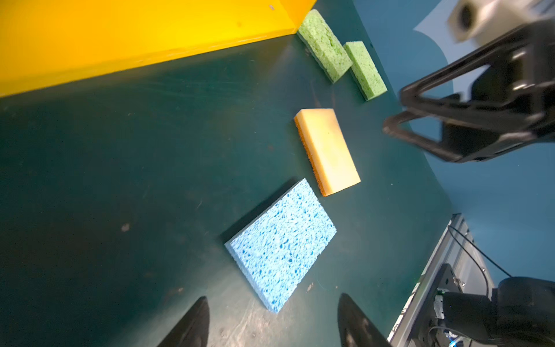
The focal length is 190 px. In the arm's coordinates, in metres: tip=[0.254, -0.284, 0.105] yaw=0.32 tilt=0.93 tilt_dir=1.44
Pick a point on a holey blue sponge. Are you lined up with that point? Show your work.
Holey blue sponge: at (280, 243)
Where the gripper would land if it went straight down: (214, 286)
Offset right in the image ≈ 0.058 m
Offset up in the image ≈ 0.035 m
Image right, in the arm's axes = (cos(yaw), sin(yaw)) = (cos(0.32), sin(0.32)) = (0.949, 0.315)
Image up, in the arm's axes = (-sin(yaw), cos(yaw)) = (-0.315, 0.949)
Move = offset right · image right + offset up · image up = 0.058 · (0.949, 0.315) + 0.035 · (-0.315, 0.949) = (0.044, 0.051) m
Target = tip + move = (0.254, -0.284) + (0.044, 0.051) = (0.298, -0.233) m
Length of the move = √(0.044² + 0.051²) = 0.067 m
Lined up (within 0.02 m)? 0.067 ≥ 0.02, so no
